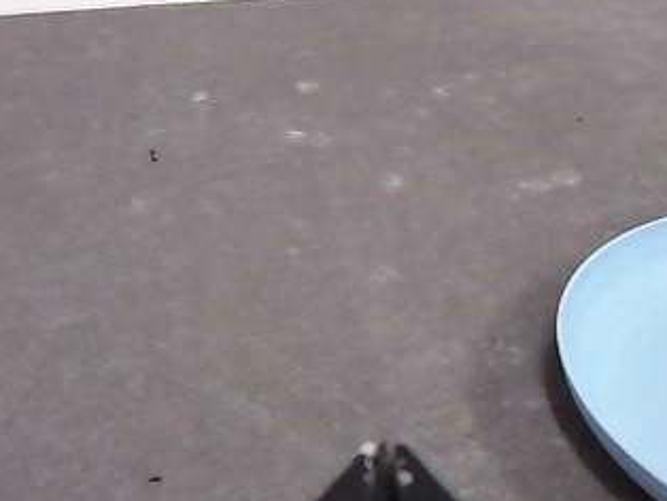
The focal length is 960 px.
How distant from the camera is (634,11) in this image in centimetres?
70.4

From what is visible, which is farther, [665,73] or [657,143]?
[665,73]

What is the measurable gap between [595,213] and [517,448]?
172mm

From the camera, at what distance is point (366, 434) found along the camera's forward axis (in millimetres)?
317

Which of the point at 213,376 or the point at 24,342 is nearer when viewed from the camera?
the point at 213,376

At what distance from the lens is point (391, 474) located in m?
0.119

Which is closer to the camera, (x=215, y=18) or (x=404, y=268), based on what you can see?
(x=404, y=268)

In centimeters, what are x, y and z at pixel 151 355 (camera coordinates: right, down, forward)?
(-6.7, 3.9, 36.0)

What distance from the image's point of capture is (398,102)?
0.572 meters

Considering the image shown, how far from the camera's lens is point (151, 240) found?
0.436 m

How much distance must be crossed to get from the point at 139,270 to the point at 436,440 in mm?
163

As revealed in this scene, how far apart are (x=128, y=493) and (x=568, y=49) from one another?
0.457 m

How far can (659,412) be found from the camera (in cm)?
31.3

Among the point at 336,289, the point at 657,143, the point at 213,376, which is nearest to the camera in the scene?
the point at 213,376

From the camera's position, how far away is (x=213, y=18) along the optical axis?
0.724m

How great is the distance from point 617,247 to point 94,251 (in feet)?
0.732

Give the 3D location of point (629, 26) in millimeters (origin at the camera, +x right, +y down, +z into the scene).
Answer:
(210, -159, 680)

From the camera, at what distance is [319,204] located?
1.519 feet

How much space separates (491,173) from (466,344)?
0.489 feet

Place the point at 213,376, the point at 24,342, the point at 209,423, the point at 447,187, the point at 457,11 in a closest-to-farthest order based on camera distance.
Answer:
the point at 209,423 → the point at 213,376 → the point at 24,342 → the point at 447,187 → the point at 457,11

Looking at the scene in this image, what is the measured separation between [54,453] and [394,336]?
0.128m

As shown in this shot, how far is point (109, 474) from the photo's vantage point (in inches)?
12.04

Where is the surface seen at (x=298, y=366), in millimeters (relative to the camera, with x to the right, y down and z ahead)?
(-13, 42, 352)
